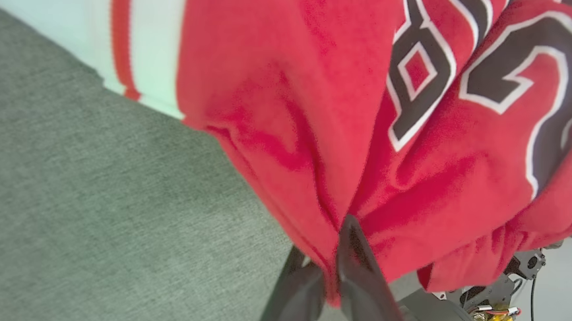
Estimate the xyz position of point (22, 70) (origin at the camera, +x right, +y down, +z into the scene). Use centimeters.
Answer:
(-8.0, -2.7, 10.8)

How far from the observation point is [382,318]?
0.197 ft

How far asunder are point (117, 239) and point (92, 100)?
5.3cm

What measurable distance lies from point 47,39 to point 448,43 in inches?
4.96

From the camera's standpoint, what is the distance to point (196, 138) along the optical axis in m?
0.126

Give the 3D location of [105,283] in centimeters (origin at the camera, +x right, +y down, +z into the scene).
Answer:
(-7.1, 4.9, 13.7)

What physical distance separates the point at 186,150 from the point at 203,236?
38mm

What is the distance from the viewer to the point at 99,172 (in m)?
0.122

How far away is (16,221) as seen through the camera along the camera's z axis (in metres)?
0.122

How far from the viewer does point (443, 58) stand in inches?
4.04

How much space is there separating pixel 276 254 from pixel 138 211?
0.197 ft

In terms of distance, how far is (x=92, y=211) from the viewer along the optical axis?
126mm

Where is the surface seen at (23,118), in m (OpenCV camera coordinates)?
(-0.082, -0.013, 0.112)

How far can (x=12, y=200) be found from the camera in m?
0.119

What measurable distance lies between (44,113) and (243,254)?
0.290 feet

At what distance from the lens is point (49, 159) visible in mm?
118

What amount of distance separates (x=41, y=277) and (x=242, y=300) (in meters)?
0.078

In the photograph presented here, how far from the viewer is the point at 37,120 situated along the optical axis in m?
0.113
